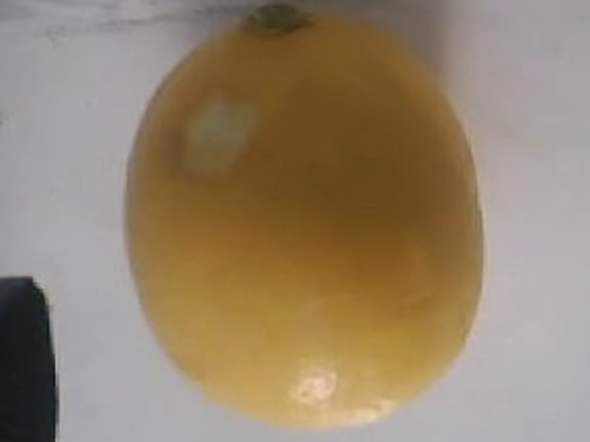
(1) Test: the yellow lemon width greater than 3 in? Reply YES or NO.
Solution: NO.
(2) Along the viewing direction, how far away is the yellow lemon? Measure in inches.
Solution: 5.2
